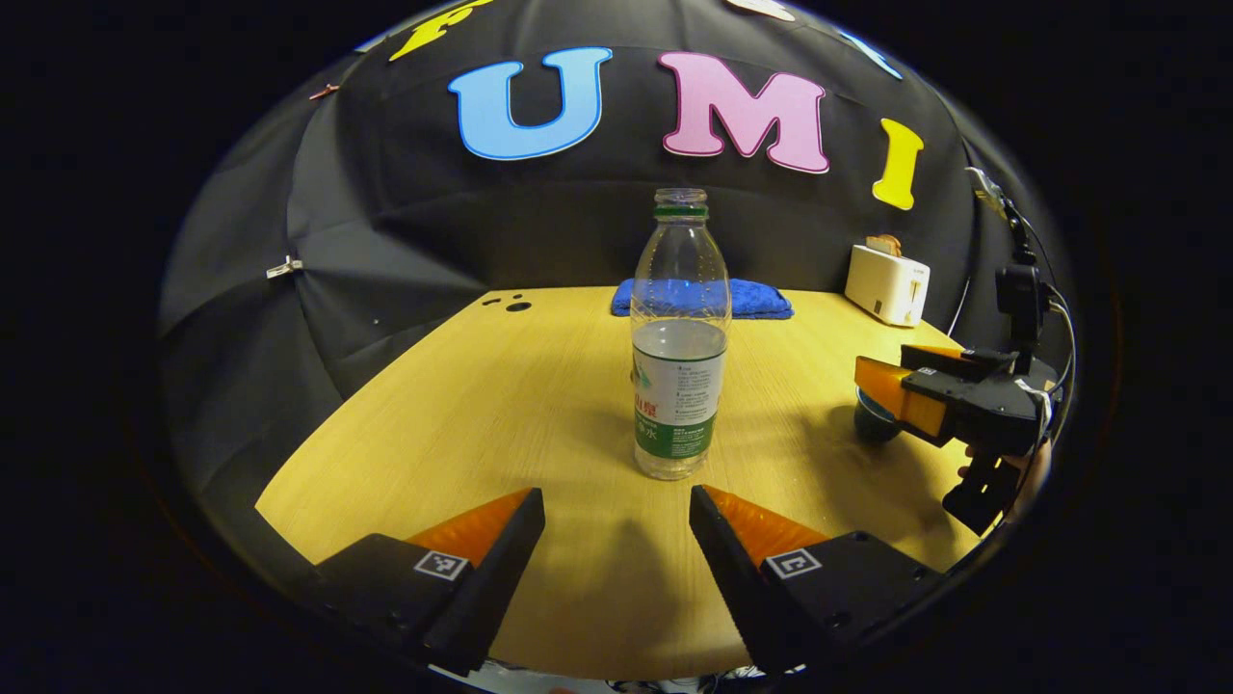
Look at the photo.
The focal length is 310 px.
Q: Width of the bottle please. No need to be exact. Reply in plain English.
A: Width-wise, the bottle comes in at 2 inches.
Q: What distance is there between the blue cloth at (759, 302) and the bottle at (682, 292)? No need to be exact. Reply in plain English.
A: The distance of the blue cloth at (759, 302) from the bottle at (682, 292) is about 16 inches.
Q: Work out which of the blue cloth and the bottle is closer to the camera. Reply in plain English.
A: Comparing how far the blue cloth and the bottle are from the camera, the nearer is the bottle.
